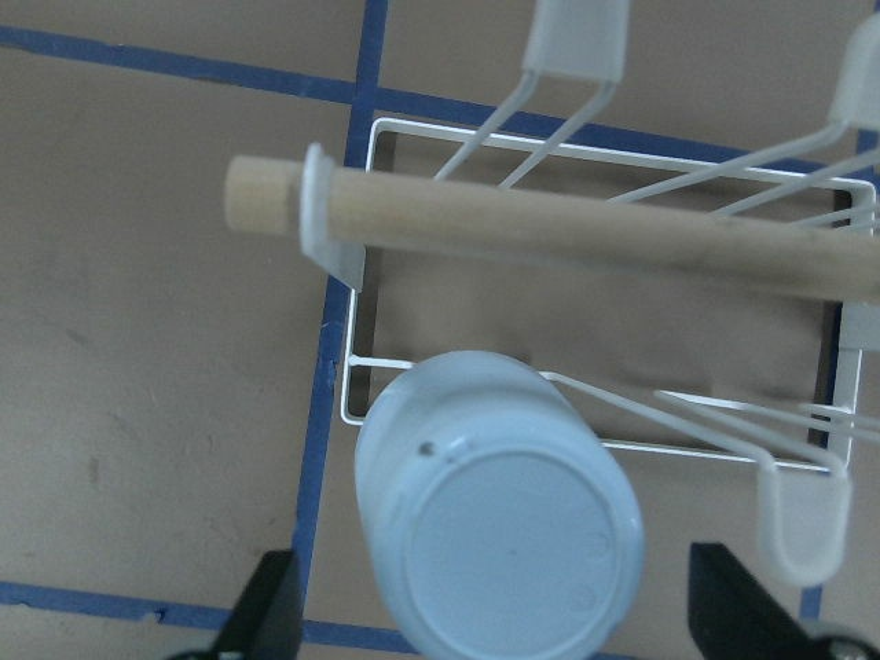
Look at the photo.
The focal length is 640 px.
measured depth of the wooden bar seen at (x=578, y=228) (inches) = 4.5
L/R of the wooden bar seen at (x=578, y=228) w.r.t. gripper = right
